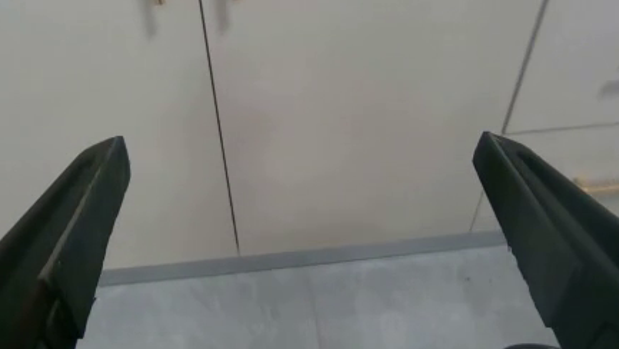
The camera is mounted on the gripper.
**Which is more close to camera, the cabinet doors at (x=386, y=66) or the spot at pixel (x=112, y=37)?**
the spot at pixel (x=112, y=37)

**how far away is the spot at pixel (x=456, y=218) from the cabinet doors at (x=386, y=66)**
330 mm

**Looking at this photo, is the spot at pixel (x=263, y=77) or the spot at pixel (x=370, y=220) farther from where the picture was taken?**
the spot at pixel (x=370, y=220)

**What depth does the camera see the spot at pixel (x=250, y=23) at?**
531 mm

**Would you say the spot at pixel (x=182, y=272) is behind the spot at pixel (x=408, y=128), depth-wise, from the camera's view? True or false?**
true

